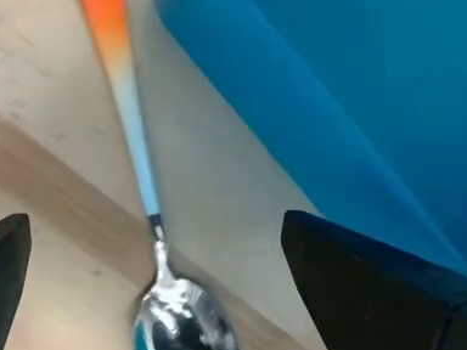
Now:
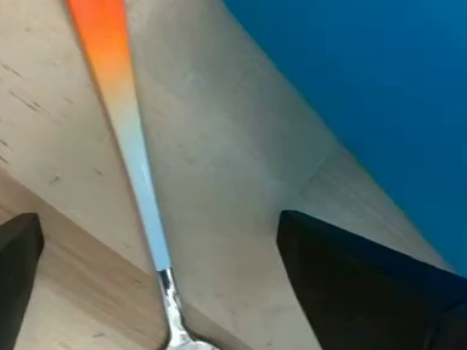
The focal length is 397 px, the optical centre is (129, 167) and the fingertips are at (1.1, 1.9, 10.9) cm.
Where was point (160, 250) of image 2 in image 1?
[151, 199]
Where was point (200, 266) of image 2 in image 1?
[183, 216]
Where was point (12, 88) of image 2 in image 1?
[28, 57]
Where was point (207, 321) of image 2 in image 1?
[188, 262]
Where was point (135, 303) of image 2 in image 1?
[128, 244]
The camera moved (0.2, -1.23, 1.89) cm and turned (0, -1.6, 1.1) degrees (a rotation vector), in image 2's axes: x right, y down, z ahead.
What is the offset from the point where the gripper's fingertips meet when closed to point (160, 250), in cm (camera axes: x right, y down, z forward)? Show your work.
In image 1: (151, 199)
Lens distortion: small
With the camera's turn undone = (151, 199) rotated by (0, 1.6, -1.1) degrees = (163, 199)
Parallax in y = 199 - 250 = -51 px
Pixels from centre = 199 - 167 = 32 px
Depth = (focal length * move down - pixels from centre * move ahead) / parallax = (397 * (-1.23) - 32 * 1.89) / (-51) = (-488.31 - 60.48) / (-51) = -548.79 / (-51) = 10.8 cm
Right of the camera = (x - centre x) * depth / focal length = (160 - 129) * 10.8 / 397 = 0.8 cm
Down from the camera = (y - centre y) * depth / focal length = (250 - 167) * 10.8 / 397 = 2.3 cm
From the fingertips = (right, down, depth) - fingertips = (0.8, 2.3, 10.8) - (1.1, 1.9, 10.9) = (-0.3, 0.4, -0.1) cm
Between the fingers? yes
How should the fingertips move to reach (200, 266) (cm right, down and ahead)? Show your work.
In image 1: (183, 216)
Lens distortion: small
With the camera's turn undone = (183, 216) rotated by (0, 1.6, -1.1) degrees = (195, 215)
Parallax in y = 215 - 266 = -51 px
Pixels from centre = 215 - 167 = 48 px
Depth = (focal length * move down - pixels from centre * move ahead) / parallax = (397 * (-1.23) - 48 * 1.89) / (-51) = (-488.31 - 90.72) / (-51) = -579.03 / (-51) = 11.4 cm
Right of the camera = (x - centre x) * depth / focal length = (200 - 129) * 11.4 / 397 = 2.0 cm
Down from the camera = (y - centre y) * depth / focal length = (266 - 167) * 11.4 / 397 = 2.8 cm
From the fingertips = (right, down, depth) - fingertips = (2.0, 2.8, 11.4) - (1.1, 1.9, 10.9) = (0.9, 0.9, 0.5) cm
Between the fingers? maybe
